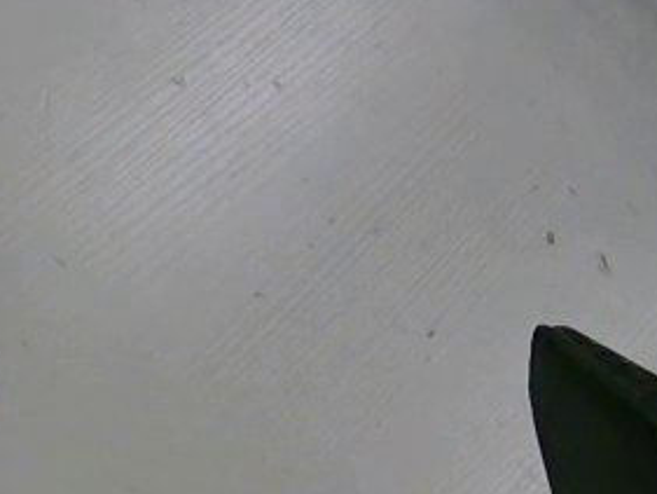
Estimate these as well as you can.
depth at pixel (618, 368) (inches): 4.8
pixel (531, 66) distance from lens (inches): 16.4
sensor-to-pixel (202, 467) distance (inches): 13.9
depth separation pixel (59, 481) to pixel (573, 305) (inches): 2.4
